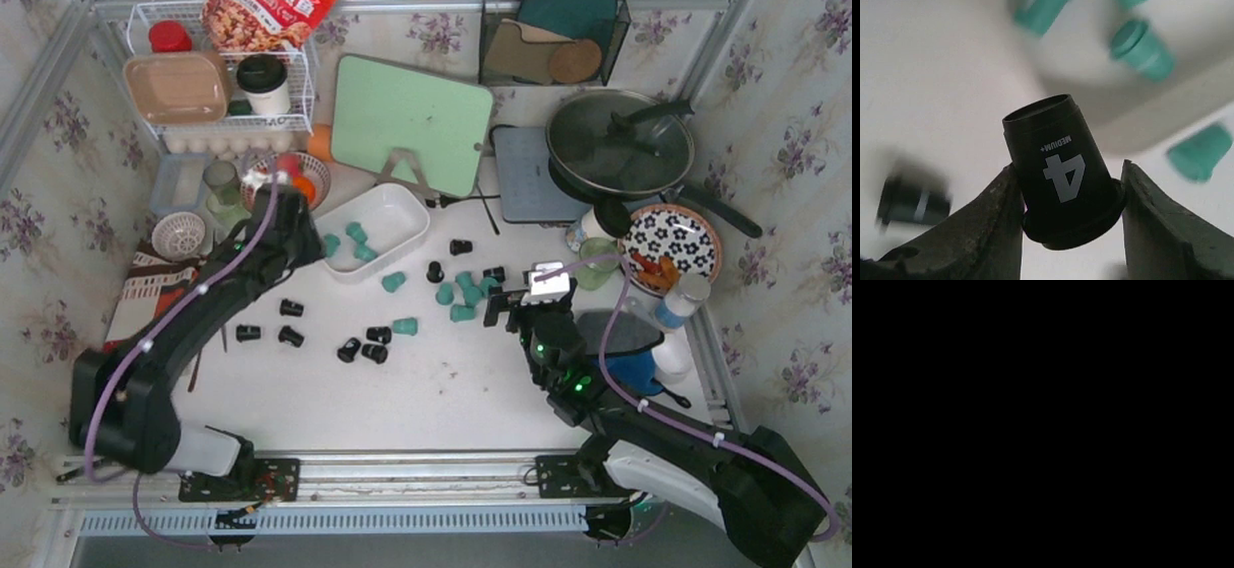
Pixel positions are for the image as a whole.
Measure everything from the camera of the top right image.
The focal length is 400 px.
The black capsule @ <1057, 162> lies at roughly 12.2 cm from the camera.
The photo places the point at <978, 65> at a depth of 28.0 cm.
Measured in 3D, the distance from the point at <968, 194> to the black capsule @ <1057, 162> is 17.9 cm.
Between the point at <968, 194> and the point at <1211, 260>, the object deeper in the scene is the point at <968, 194>.
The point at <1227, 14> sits 31.5 cm from the camera.
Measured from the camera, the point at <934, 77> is 27.5 cm away.
